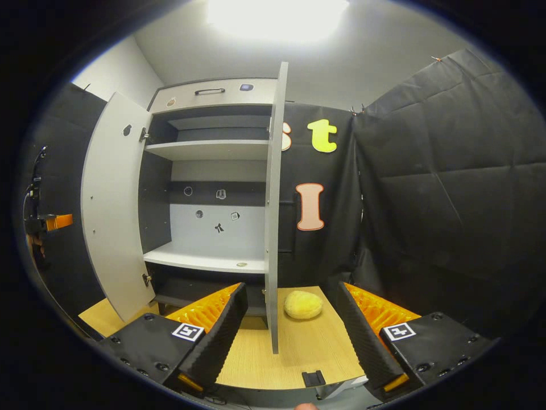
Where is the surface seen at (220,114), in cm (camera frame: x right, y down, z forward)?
(-5.9, -11.1, 17.3)

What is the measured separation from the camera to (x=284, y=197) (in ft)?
1.00

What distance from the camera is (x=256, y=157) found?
0.681 feet

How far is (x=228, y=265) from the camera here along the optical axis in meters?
0.17

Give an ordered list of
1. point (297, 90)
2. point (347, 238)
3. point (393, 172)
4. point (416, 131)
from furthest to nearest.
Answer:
point (297, 90)
point (347, 238)
point (393, 172)
point (416, 131)

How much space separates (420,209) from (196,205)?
277mm

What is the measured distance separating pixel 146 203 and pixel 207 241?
95 millimetres

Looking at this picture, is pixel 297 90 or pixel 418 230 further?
pixel 297 90

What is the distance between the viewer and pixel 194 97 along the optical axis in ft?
0.47

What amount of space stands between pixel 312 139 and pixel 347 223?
18.4 cm

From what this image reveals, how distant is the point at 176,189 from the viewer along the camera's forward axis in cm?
21.8

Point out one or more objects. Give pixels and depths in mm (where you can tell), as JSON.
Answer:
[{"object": "broad white panel", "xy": [112, 205]}, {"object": "light wood floorboard", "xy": [297, 347], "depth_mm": 127}]

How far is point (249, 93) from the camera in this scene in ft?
0.49

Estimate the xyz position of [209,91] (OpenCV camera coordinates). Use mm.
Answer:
(-69, -131, 146)

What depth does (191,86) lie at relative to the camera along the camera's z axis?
0.474ft

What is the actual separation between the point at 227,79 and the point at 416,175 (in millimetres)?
252

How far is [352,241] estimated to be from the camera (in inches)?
11.44

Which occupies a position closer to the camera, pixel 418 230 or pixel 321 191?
pixel 418 230
